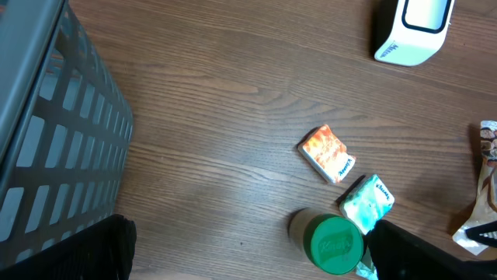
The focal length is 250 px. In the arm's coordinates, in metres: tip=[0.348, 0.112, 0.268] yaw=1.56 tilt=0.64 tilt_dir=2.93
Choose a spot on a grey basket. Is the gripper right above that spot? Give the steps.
Grey basket: at (66, 117)
Spot straight below the gripper: (220, 195)
Error right in the image ~ -0.105 m
Error up in the image ~ 0.056 m
Image right, in the arm's axes = (cos(yaw), sin(yaw)) = (cos(1.56), sin(1.56)) = (0.011, 1.000)
Image up, in the arm's axes = (-sin(yaw), cos(yaw)) = (-1.000, 0.011)
Move = error right * image right + error up * image up = -0.105 * (0.011, 1.000) + 0.056 * (-1.000, 0.011) = (-0.057, -0.104) m
Goal = tip + move = (0.348, 0.112) + (-0.057, -0.104) = (0.291, 0.008) m
Distance to move = sqrt((-0.057)**2 + (-0.104)**2) = 0.119 m
Lined up (within 0.02 m)? 0.119 >= 0.02, so no
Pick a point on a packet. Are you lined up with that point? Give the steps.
Packet: at (323, 148)
Spot straight below the gripper: (220, 195)
Error right in the image ~ 0.145 m
Error up in the image ~ 0.069 m
Image right, in the arm's axes = (cos(yaw), sin(yaw)) = (cos(1.56), sin(1.56)) = (0.011, 1.000)
Image up, in the arm's axes = (-sin(yaw), cos(yaw)) = (-1.000, 0.011)
Move = error right * image right + error up * image up = 0.145 * (0.011, 1.000) + 0.069 * (-1.000, 0.011) = (-0.067, 0.146) m
Goal = tip + move = (0.348, 0.112) + (-0.067, 0.146) = (0.281, 0.258) m
Distance to move = sqrt((-0.067)**2 + 0.146**2) = 0.161 m
Lined up (within 0.02 m)? 0.161 >= 0.02, so no
